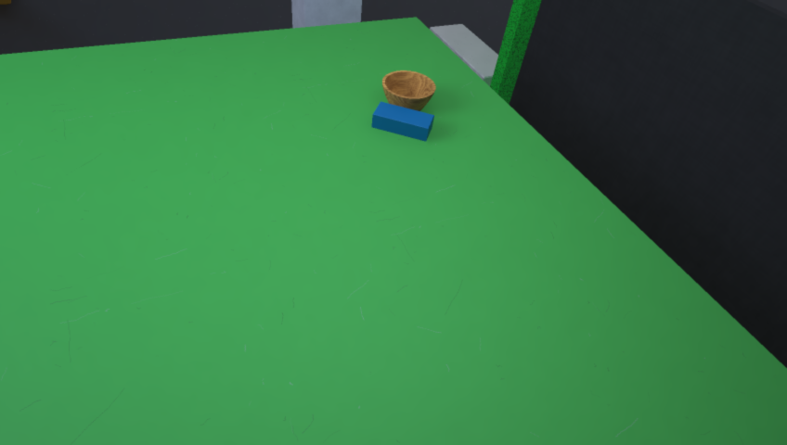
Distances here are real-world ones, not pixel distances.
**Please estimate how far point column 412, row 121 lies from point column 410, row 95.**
0.10 m.

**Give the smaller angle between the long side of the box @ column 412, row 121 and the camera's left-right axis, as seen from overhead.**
17°.

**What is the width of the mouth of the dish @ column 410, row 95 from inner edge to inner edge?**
0.07 m.

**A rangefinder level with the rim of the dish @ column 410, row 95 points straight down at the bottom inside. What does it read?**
0.03 m.

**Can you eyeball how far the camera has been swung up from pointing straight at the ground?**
45°.

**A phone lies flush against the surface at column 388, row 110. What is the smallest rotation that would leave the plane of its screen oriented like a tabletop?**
0°.

